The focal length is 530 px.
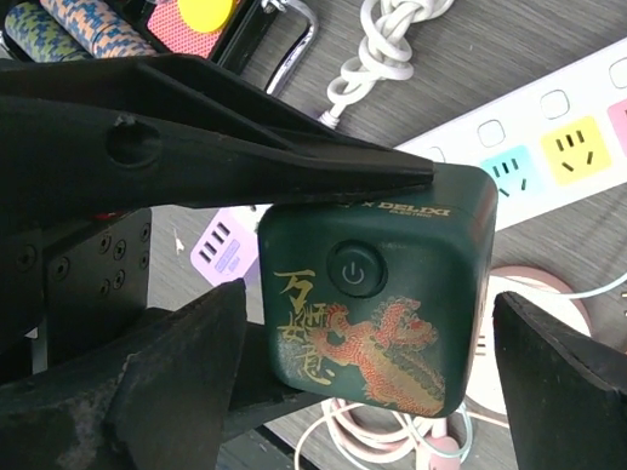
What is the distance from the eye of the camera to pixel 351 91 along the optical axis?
1.211ft

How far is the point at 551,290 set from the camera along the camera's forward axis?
323 millimetres

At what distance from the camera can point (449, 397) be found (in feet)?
0.427

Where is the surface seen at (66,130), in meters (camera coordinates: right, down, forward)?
(-0.039, -0.017, 0.089)

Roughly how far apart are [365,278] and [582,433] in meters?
0.059

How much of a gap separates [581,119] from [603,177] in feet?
0.124

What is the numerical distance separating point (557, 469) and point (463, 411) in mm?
313

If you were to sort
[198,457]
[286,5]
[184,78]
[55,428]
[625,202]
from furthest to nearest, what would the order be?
1. [286,5]
2. [625,202]
3. [184,78]
4. [198,457]
5. [55,428]

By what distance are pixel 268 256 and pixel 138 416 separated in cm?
5.5

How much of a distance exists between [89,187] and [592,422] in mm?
91

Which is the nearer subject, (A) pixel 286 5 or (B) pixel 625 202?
(B) pixel 625 202

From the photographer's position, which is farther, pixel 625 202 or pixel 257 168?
pixel 625 202

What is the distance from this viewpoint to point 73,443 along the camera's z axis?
2.78 inches

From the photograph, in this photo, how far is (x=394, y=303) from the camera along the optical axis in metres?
0.125

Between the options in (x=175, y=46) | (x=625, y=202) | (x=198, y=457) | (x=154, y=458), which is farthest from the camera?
(x=175, y=46)

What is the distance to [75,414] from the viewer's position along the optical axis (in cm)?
7.1

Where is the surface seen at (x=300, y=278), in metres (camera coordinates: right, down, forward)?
(-0.003, 0.011, 0.133)

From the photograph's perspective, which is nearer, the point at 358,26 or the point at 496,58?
the point at 496,58

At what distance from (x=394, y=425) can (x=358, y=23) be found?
1.033 feet

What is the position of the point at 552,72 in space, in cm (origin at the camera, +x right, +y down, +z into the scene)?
(15.7, -10.7, 32.6)

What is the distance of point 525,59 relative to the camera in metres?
0.333

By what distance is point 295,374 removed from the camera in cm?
14.6

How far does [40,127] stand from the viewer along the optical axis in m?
0.086
